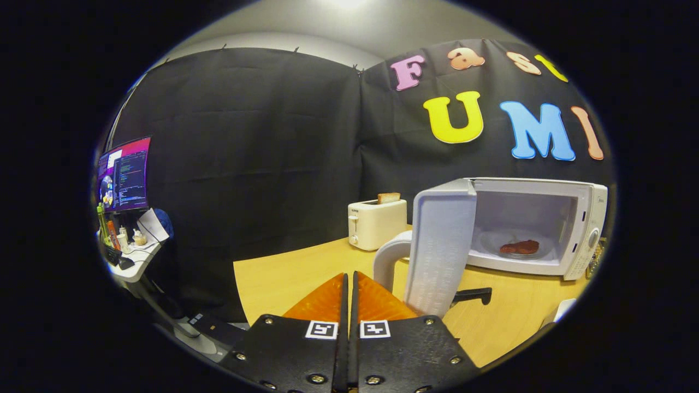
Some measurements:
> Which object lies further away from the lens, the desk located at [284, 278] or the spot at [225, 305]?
The spot at [225, 305]
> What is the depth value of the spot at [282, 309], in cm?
26.6 centimeters
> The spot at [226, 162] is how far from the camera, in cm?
64.3 centimeters
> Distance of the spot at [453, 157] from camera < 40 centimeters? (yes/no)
No
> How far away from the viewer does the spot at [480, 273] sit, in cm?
30.9 centimeters
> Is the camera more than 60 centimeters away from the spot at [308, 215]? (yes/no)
Yes
